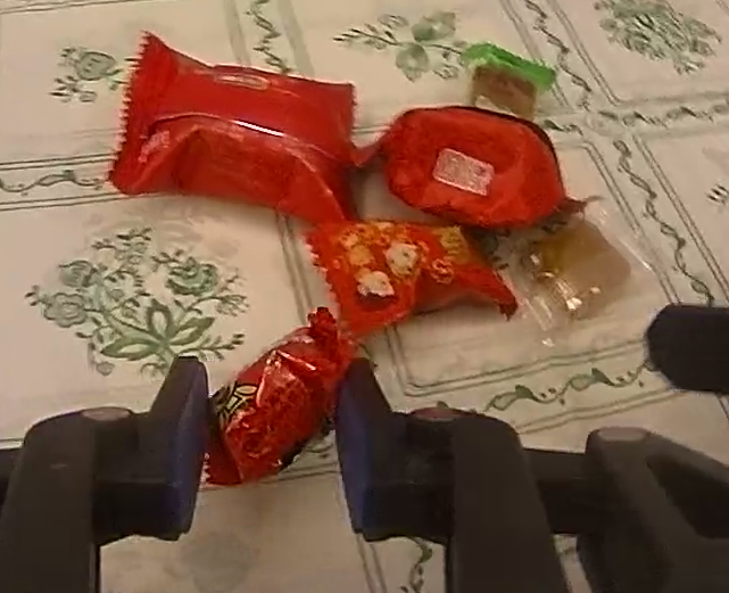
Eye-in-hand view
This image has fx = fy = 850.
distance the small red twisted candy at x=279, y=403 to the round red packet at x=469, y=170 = 9.2 centimeters
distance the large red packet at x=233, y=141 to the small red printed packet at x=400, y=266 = 5.4 centimeters
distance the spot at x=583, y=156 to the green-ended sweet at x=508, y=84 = 3.3 centimeters
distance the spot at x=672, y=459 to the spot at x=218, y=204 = 16.2 centimeters
